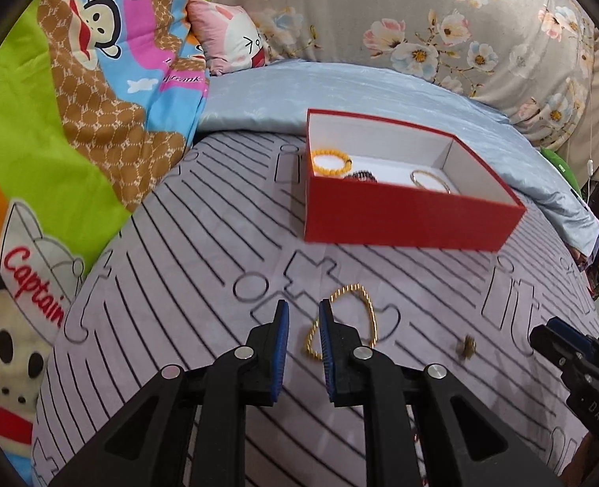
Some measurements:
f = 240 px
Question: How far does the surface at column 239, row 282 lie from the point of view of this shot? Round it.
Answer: About 17 centimeters from the camera.

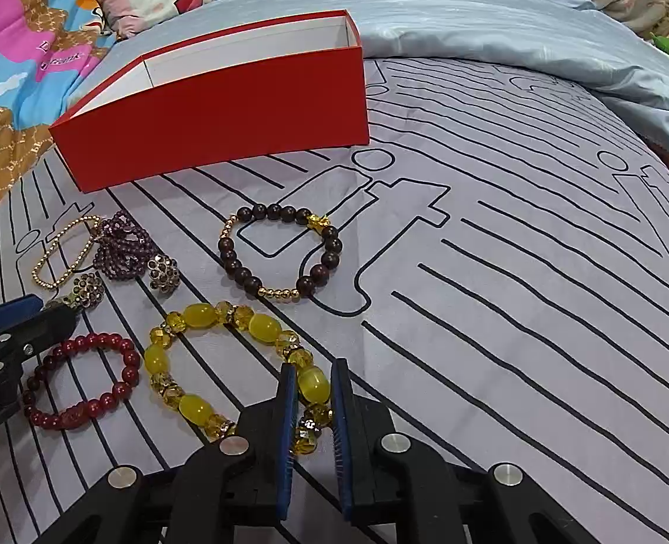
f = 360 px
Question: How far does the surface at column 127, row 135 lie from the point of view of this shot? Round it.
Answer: About 21 centimeters from the camera.

